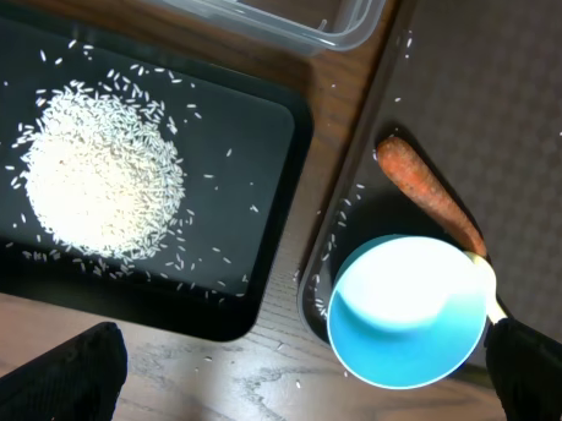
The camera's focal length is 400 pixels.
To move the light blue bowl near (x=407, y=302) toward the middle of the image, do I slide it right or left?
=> left
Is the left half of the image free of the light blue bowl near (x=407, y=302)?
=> yes
